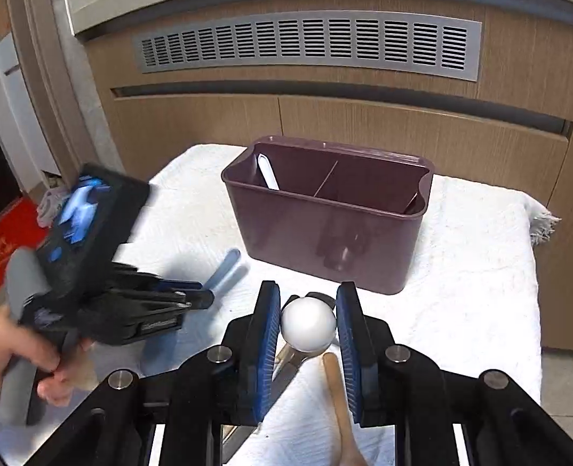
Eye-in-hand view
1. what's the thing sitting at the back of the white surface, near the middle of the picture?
it's a dark purple plastic bin with dividers inside.
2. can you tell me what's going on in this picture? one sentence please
a black gripper with blue pads is over a white surface with some utensils and a dark purple bin, while a hand holds another black device on the left.
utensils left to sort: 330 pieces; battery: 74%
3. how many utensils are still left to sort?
there are 330 pieces left to sort.
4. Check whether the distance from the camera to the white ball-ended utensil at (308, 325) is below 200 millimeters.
Yes.
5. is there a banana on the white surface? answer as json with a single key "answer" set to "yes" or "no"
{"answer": "no"}
